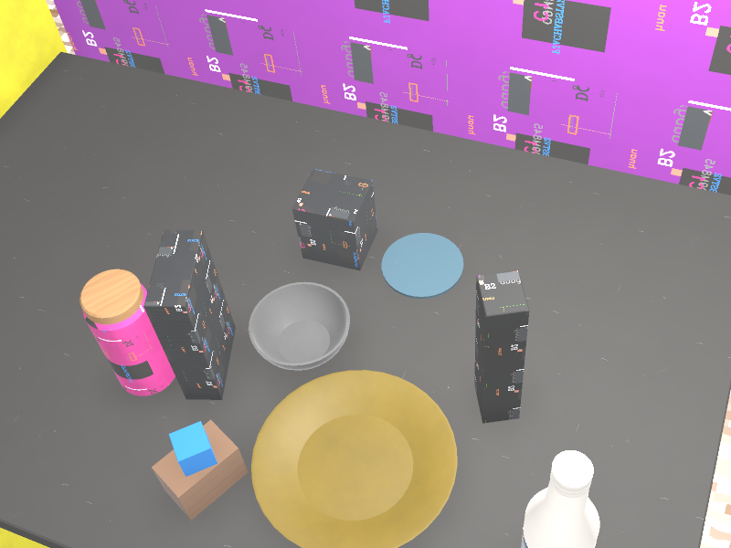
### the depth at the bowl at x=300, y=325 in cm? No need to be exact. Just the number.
106

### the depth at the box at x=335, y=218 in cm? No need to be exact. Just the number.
104

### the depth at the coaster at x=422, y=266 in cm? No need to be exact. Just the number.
110

